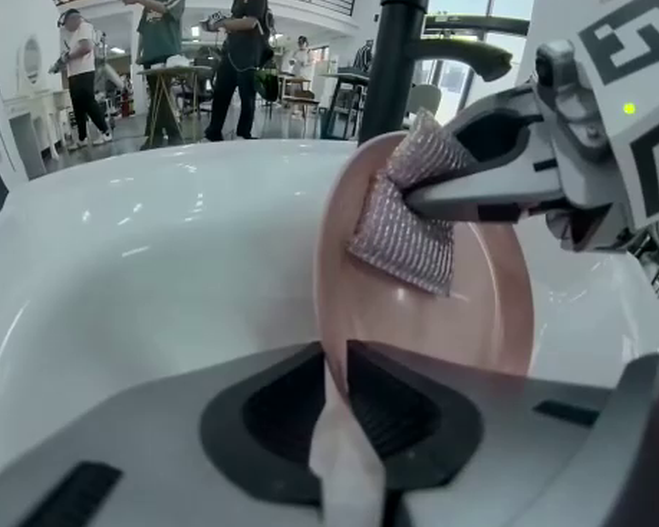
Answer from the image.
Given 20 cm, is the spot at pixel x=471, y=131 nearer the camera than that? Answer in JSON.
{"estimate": true}

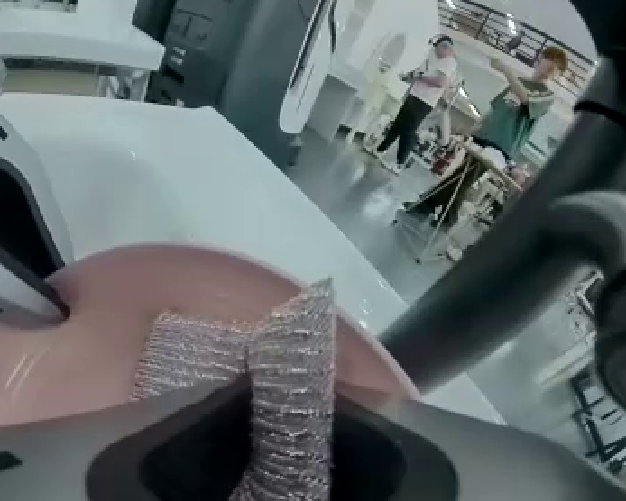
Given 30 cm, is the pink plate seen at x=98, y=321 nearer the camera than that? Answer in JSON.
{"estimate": true}

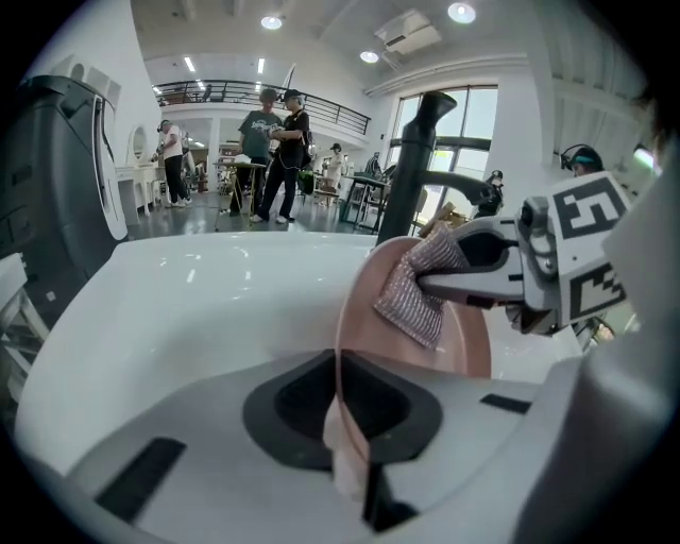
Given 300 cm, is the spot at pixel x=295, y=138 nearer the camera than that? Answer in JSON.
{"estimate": true}

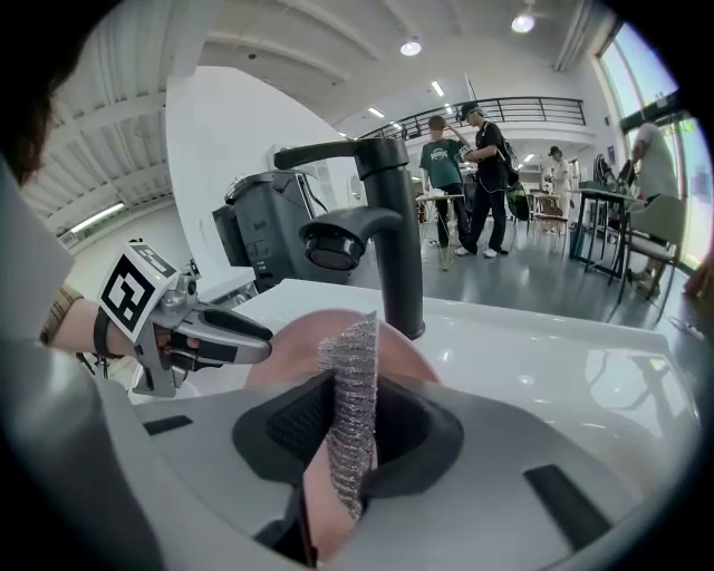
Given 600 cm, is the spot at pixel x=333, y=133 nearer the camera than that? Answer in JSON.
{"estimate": true}

